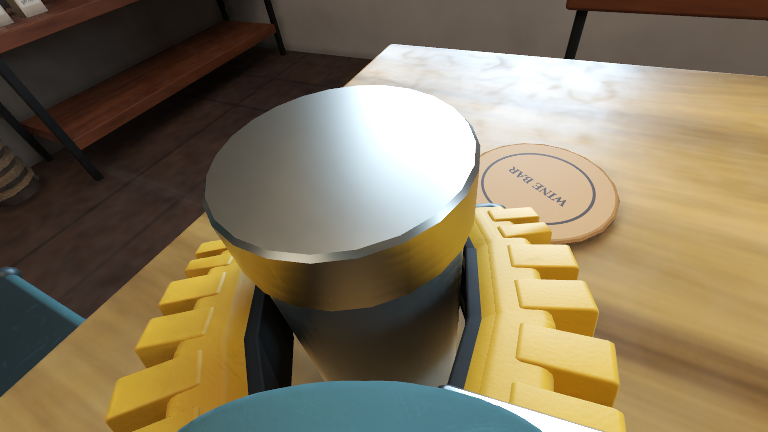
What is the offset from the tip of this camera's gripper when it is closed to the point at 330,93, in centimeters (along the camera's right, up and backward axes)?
(-1.0, 5.1, 2.0)

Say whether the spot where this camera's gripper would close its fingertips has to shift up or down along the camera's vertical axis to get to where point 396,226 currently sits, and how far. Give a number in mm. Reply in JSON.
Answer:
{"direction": "up", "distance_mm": 16}

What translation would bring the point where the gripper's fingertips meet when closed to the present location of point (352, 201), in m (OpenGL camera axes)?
(-0.002, 0.021, 0.051)

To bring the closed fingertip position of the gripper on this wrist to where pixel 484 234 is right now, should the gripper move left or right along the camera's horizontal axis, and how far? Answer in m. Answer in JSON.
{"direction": "right", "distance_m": 0.032}

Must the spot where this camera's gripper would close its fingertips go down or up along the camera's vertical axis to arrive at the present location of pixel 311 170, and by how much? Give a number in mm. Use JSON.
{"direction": "up", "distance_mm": 28}

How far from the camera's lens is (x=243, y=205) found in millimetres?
69

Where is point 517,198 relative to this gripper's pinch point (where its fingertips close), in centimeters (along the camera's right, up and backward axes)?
(8.8, 2.9, -10.8)

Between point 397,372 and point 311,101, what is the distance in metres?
0.077

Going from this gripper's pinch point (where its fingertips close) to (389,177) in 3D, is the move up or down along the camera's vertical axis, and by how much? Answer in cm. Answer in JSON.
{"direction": "up", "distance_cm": 2.6}

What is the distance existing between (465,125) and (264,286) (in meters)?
0.054

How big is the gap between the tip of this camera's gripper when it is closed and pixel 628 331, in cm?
13.2

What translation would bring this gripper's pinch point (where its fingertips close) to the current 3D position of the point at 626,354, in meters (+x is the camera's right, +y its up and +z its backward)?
(0.112, -0.043, -0.042)

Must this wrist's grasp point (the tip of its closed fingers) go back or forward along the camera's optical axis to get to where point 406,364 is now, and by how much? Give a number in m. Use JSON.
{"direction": "back", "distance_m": 0.019}

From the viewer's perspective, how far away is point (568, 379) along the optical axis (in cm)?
6.1

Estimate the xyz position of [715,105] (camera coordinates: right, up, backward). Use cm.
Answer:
(25.8, 8.6, -27.9)

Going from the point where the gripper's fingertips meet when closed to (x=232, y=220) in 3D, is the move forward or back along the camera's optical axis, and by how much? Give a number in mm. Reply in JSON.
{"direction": "back", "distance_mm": 51}

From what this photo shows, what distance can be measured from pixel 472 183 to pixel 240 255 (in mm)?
45

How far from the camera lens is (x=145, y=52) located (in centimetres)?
204.3

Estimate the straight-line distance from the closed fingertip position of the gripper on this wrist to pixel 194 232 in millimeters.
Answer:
176

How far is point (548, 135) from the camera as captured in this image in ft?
0.901
